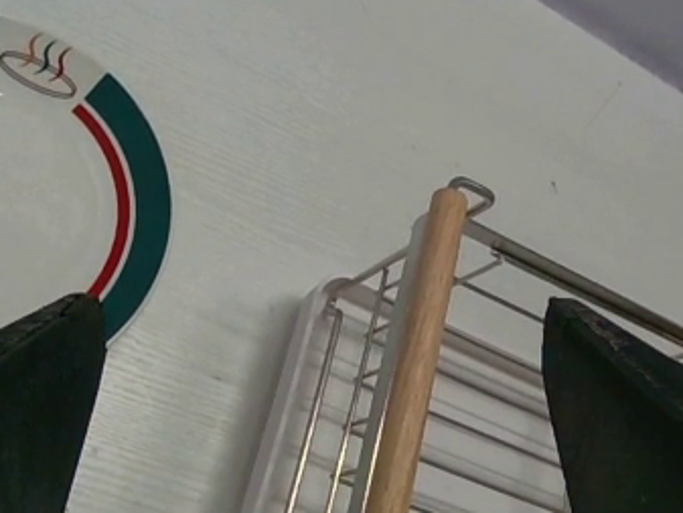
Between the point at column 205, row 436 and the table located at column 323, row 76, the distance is 25 centimetres.
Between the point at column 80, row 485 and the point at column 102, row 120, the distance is 19 centimetres.
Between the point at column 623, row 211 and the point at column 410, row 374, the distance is 41 centimetres.
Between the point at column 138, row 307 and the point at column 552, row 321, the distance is 29 centimetres.
